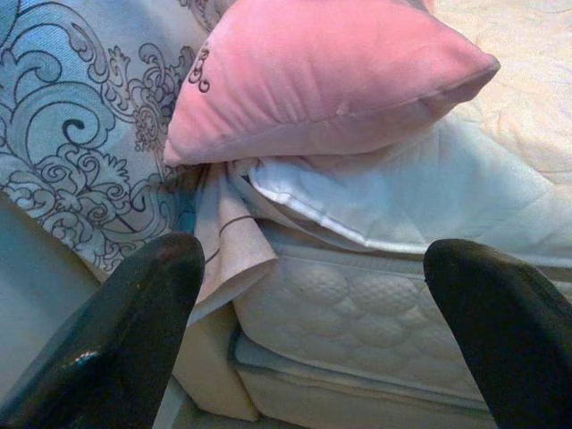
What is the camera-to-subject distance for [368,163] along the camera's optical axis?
1.172ft

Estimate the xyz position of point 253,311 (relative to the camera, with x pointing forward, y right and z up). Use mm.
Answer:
(485, -48, -130)

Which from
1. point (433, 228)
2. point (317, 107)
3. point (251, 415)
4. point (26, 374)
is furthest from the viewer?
point (251, 415)

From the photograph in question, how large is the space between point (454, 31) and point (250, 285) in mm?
314

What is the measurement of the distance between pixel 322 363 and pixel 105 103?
42.5 centimetres

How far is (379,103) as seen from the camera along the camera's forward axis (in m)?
0.268

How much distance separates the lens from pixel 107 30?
0.302 m

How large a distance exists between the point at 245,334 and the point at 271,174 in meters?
0.303

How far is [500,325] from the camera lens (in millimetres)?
72

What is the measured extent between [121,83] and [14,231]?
201 mm

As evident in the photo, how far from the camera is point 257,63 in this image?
0.294m

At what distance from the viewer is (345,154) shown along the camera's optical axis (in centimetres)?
34.1

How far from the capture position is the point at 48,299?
1.363ft

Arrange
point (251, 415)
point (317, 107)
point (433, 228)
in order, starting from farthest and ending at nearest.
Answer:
point (251, 415)
point (433, 228)
point (317, 107)

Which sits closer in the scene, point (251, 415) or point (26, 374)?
point (26, 374)

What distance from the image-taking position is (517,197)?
332 millimetres

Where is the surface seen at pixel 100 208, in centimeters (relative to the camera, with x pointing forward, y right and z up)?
(31.7, -16.5, 0.5)

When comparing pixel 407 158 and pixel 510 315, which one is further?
pixel 407 158

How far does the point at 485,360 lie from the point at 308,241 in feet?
1.010

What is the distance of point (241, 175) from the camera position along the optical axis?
373mm

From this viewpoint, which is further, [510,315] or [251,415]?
[251,415]

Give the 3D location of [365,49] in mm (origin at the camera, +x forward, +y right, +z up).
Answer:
(265, 56, 120)

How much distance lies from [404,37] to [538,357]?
25.3cm
